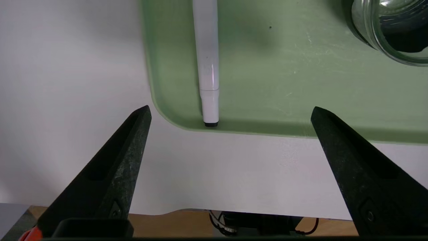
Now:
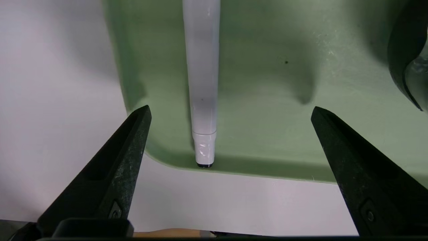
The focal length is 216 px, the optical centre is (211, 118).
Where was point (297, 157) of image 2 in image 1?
[289, 117]
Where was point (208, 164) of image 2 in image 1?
[214, 123]
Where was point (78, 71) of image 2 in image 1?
[111, 44]
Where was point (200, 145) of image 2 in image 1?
[206, 102]
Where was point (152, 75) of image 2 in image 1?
[168, 43]
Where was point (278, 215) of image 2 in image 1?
[279, 186]
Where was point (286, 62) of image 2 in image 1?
[270, 27]
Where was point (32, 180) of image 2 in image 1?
[61, 155]
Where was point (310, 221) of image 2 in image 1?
[310, 193]
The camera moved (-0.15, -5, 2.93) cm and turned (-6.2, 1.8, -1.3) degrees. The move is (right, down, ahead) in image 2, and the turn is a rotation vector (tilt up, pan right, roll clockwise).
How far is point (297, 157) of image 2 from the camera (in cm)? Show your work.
In image 1: (289, 117)
Lens distortion: small
Corrected for the turn = (289, 117) rotated by (6.2, -1.8, 1.3) degrees = (282, 95)
Parallax in y = 95 - 157 = -62 px
Pixels from centre = 95 - 118 = -23 px
Depth = (focal length · move down - pixels from centre · move ahead) / parallax = (216 · (-5) - (-23) · 2.93) / (-62) = (-1080 - (-67.39)) / (-62) = -1012.61 / (-62) = 16.3 cm
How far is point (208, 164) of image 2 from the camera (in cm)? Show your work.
In image 1: (214, 123)
Lens distortion: small
Corrected for the turn = (214, 123) rotated by (6.2, -1.8, 1.3) degrees = (207, 100)
Parallax in y = 100 - 164 = -64 px
Pixels from centre = 100 - 118 = -18 px
Depth = (focal length · move down - pixels from centre · move ahead) / parallax = (216 · (-5) - (-18) · 2.93) / (-64) = (-1080 - (-52.74)) / (-64) = -1027.26 / (-64) = 16.1 cm
